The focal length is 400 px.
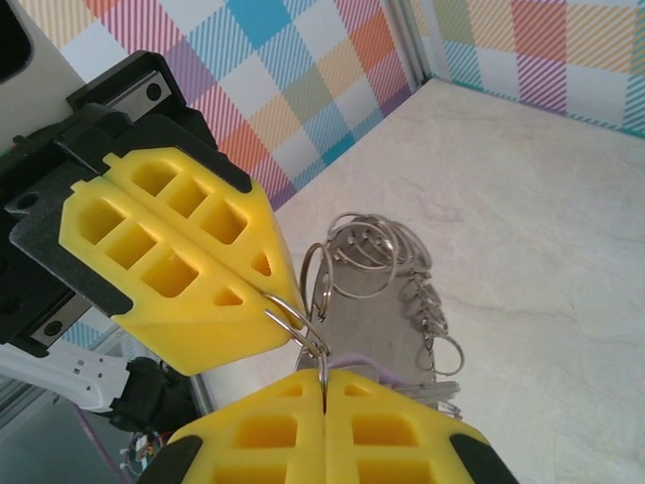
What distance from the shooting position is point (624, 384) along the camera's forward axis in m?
0.390

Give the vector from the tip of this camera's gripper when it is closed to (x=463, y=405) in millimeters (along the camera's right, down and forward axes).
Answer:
(163, 149, 352)

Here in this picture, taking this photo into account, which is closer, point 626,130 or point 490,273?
point 490,273

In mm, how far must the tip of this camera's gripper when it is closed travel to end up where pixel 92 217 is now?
72

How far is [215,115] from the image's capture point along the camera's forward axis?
0.719 metres

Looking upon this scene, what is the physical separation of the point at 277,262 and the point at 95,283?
0.140ft

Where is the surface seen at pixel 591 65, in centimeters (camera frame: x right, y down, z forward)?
(37.9, -24.7, 54.4)

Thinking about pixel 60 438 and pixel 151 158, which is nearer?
pixel 151 158

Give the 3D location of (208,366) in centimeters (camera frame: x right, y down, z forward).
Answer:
(-3.0, 3.3, 10.7)

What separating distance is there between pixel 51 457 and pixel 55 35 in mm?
696

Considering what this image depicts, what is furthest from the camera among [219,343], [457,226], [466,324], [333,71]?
[333,71]

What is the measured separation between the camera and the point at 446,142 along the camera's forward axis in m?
0.704

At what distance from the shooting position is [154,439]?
56.5 cm

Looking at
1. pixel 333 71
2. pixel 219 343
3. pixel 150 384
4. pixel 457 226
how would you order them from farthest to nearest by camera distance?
1. pixel 333 71
2. pixel 457 226
3. pixel 150 384
4. pixel 219 343

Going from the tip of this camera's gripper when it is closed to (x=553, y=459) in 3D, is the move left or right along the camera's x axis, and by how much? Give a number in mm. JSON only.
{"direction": "right", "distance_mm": 228}

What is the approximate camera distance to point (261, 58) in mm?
709

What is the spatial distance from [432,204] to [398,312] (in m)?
0.530

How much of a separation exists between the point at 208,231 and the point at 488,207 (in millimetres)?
560

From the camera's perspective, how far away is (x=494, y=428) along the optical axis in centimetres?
41.9

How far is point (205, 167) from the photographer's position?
0.108 metres

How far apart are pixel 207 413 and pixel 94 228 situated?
565 millimetres

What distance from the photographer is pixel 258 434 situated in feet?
0.237

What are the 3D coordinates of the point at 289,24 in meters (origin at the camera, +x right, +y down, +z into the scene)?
(-0.050, -0.391, 0.704)

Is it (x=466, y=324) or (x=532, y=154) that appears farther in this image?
(x=532, y=154)

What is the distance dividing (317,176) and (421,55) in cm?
34.5

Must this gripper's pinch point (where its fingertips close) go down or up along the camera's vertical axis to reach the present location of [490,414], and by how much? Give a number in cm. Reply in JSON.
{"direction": "down", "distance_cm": 15.2}

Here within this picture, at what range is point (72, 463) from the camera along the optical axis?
0.667 m
